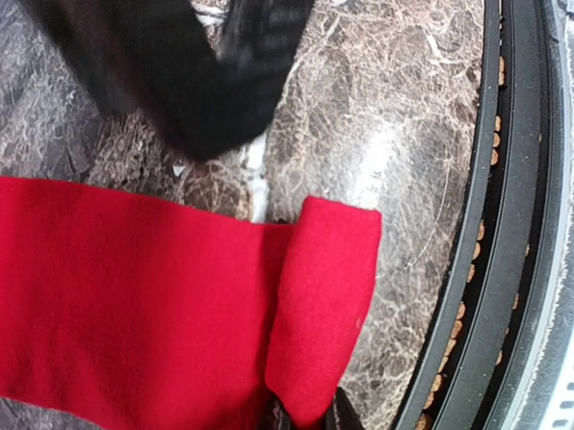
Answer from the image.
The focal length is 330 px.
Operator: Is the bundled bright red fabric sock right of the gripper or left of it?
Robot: left
